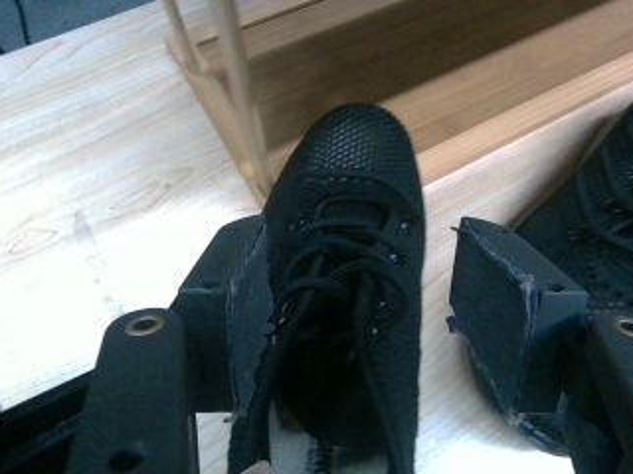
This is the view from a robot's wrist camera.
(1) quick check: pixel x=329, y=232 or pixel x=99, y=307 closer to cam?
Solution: pixel x=329, y=232
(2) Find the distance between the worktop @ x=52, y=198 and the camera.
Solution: approx. 0.301 m
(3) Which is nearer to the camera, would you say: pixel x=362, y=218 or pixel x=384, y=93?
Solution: pixel x=362, y=218
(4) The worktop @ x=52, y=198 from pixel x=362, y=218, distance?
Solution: approx. 0.232 m
